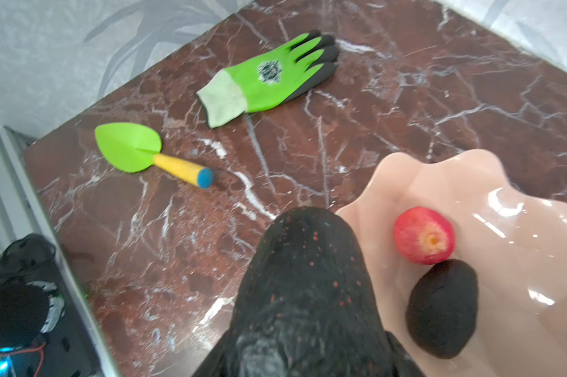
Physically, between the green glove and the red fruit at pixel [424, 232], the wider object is the green glove.
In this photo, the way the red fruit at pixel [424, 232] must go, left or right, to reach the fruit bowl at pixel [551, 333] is right.
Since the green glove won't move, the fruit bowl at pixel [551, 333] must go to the left in the image to meet it.
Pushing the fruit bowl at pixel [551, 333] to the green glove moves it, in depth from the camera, farther
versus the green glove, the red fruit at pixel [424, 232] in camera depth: closer
